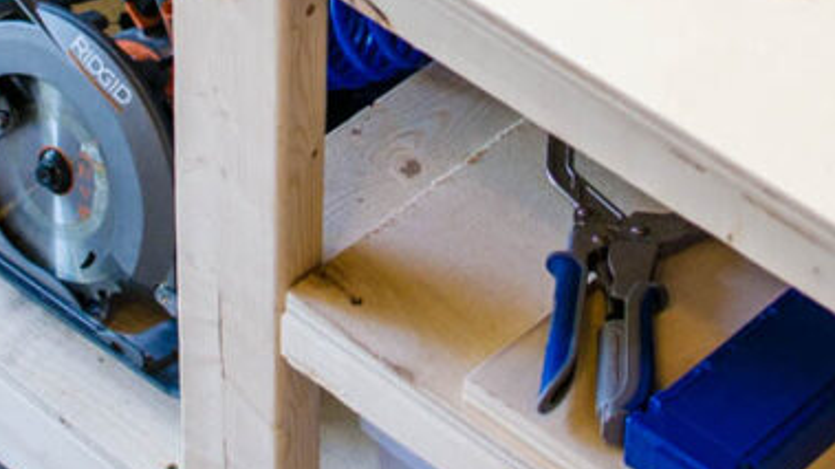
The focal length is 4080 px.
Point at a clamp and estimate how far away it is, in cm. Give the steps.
Location: (617, 289)
Edge pixels: (573, 150), (609, 441)
Span in the image = √((609 - 573)² + (441 - 150)²) = 293 px
Physical span ≈ 18.4 cm
Depth = focal length · physical span / span in the image = 4080 · 18.4 / 293 = 256.2 cm
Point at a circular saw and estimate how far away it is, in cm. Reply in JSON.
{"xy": [69, 137], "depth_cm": 279.9}
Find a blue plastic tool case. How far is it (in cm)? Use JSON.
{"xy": [756, 410], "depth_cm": 244.1}
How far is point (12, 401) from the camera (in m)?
2.861
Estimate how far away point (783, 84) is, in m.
2.222
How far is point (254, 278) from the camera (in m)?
2.573
